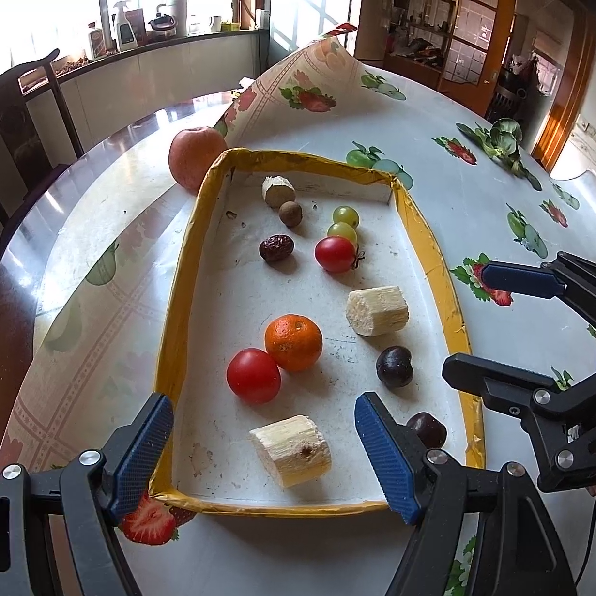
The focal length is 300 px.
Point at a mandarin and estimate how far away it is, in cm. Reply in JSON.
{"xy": [294, 342], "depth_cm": 17.1}
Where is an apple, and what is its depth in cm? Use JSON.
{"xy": [196, 156], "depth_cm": 27.1}
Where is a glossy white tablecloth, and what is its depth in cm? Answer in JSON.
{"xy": [448, 160], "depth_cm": 34.2}
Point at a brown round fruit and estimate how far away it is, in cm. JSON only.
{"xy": [290, 214], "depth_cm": 25.3}
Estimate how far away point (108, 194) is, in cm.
36.0
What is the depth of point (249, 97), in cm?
33.7
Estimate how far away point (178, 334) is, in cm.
17.0
